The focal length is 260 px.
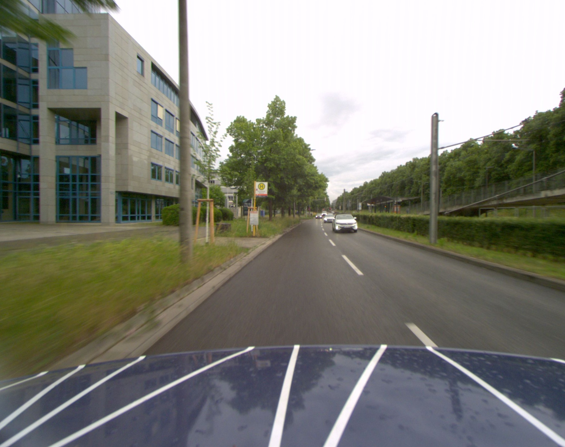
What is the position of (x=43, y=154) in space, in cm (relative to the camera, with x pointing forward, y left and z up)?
(2371, 2084, 607)

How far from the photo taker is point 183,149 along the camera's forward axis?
5.87 metres

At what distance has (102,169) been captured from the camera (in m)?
26.4

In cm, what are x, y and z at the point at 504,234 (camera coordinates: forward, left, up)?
(859, -782, -37)

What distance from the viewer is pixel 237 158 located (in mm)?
23806

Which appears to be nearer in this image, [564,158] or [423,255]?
[423,255]

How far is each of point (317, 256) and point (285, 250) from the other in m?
2.10

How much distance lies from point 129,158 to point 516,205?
106 ft

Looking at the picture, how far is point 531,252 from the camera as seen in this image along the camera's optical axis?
7498 millimetres

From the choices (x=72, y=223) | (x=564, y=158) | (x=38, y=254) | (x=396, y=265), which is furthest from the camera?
(x=564, y=158)

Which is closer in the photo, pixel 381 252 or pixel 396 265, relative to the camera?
pixel 396 265

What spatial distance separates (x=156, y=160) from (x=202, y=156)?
2397 cm

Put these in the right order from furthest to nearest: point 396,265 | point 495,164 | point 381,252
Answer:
1. point 495,164
2. point 381,252
3. point 396,265

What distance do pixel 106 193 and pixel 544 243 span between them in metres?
28.2

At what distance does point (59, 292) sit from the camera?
3360 mm

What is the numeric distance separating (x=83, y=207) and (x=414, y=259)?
31.0m

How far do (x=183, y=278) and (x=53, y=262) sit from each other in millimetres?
2416

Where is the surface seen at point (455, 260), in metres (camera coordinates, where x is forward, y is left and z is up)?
(7.89, -5.52, -1.19)

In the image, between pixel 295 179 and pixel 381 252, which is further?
pixel 295 179

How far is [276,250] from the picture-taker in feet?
40.1

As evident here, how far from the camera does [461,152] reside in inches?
2660

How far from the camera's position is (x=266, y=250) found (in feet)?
40.5

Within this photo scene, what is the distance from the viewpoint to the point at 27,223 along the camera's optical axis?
2469 centimetres
